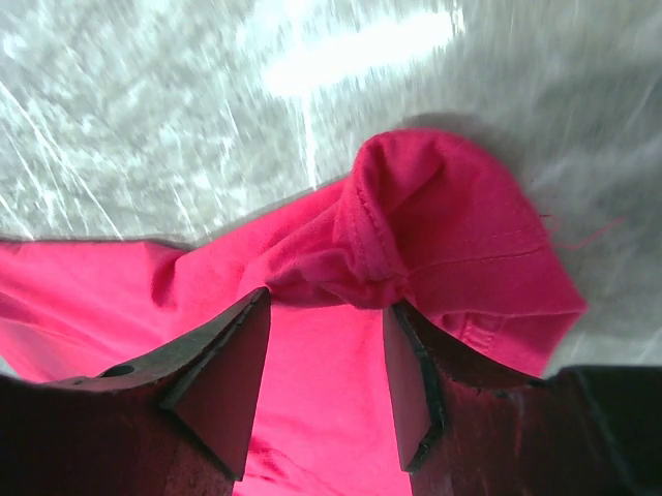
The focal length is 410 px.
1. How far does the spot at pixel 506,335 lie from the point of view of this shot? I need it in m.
Roughly 0.132 m
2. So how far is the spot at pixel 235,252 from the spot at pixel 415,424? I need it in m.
Roughly 0.115 m
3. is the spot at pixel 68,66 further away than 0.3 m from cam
No
